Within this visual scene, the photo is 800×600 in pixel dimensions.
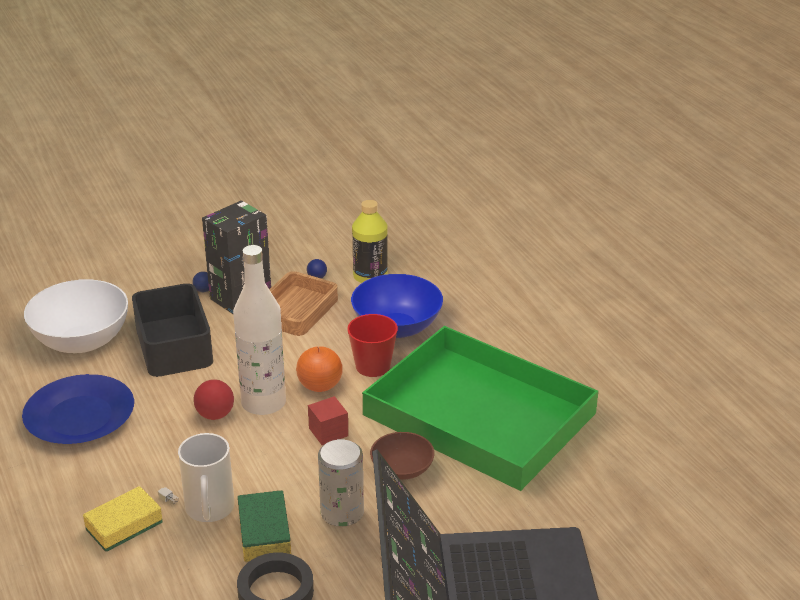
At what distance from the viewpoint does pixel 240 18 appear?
3574 mm

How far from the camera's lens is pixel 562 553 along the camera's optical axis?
1865 mm

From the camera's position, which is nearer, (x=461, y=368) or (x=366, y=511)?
(x=366, y=511)

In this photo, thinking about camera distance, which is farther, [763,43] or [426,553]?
[763,43]

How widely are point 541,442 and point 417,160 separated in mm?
990

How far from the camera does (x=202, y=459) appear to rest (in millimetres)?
1957

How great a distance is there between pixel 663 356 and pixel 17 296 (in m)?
1.209

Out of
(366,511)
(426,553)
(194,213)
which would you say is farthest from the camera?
(194,213)

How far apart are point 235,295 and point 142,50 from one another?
1.273 meters

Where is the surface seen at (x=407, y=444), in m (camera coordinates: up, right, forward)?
(-0.232, 0.012, 2.059)

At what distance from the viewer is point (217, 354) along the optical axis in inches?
89.87

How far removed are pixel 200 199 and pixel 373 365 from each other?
0.730 m

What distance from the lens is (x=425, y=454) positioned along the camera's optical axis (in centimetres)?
203.9

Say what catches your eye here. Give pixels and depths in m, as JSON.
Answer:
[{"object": "bin", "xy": [169, 323], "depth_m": 2.356}, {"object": "ball", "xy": [317, 268], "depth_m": 2.457}]

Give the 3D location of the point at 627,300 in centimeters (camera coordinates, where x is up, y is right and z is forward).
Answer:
(-0.1, 43.0, 242.5)

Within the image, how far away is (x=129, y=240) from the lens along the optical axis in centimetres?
260.1

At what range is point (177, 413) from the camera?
7.042 feet

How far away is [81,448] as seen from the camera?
2073mm
